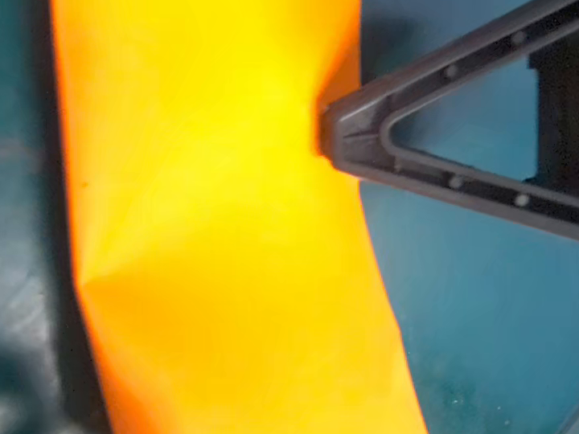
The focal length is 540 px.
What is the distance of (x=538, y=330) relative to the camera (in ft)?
0.998

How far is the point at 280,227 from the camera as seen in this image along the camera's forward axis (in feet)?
0.454

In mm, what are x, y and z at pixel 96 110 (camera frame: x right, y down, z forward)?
(-37, -18, 96)

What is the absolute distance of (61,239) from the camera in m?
0.097

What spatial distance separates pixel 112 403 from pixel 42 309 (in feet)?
0.080

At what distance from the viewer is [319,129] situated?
0.144 meters

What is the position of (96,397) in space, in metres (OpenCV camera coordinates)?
(-0.041, 0.035, 0.108)

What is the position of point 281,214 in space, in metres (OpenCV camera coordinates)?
(-0.004, 0.000, 0.138)

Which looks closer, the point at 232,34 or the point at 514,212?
the point at 232,34

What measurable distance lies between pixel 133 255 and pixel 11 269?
0.080 feet

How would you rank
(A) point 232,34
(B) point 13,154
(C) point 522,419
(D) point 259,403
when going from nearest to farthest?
(B) point 13,154, (A) point 232,34, (D) point 259,403, (C) point 522,419

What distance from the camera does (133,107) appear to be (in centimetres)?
10.2

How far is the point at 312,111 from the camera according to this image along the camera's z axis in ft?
0.463

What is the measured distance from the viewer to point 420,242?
7.84 inches

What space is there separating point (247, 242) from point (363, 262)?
4.9cm

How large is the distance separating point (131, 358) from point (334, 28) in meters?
0.092

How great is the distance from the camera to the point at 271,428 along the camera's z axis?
14.7cm

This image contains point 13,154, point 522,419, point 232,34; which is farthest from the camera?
point 522,419

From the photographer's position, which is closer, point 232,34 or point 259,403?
point 232,34

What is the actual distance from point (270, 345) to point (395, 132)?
3.08 inches

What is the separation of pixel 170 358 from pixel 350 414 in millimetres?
76

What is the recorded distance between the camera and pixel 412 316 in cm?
20.2

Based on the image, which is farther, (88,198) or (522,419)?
(522,419)
